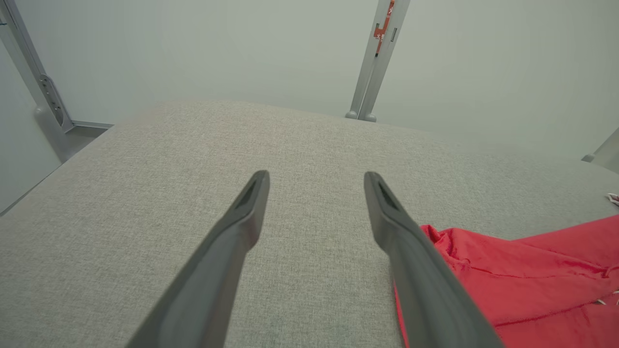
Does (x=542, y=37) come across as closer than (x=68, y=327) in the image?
No

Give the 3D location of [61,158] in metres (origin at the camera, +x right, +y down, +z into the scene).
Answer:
(-0.692, -0.020, 0.626)

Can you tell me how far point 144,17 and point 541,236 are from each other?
3.110ft

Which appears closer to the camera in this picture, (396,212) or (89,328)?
(396,212)

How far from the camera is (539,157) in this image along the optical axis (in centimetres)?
47.0

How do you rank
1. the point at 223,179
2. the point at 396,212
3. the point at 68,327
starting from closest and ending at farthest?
the point at 396,212, the point at 68,327, the point at 223,179

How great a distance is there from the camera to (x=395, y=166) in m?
0.35

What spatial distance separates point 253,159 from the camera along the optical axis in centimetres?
31.7

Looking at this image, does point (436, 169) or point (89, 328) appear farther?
point (436, 169)

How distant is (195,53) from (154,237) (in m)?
0.65

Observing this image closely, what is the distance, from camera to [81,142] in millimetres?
793

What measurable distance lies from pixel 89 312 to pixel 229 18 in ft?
2.28

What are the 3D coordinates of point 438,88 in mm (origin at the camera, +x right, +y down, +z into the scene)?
(411, -246, 739)

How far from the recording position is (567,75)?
27.58 inches

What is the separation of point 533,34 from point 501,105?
217 mm

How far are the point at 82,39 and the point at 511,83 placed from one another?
4.323 ft

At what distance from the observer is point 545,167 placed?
433 millimetres

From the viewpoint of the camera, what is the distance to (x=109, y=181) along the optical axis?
26.4 cm

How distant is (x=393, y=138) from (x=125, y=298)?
1.351ft

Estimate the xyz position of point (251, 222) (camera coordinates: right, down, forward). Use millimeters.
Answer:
(-20, 20, 81)

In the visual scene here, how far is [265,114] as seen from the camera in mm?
432

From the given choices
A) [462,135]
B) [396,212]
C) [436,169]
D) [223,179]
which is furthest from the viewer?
[462,135]

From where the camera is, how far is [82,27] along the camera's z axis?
2.092 feet
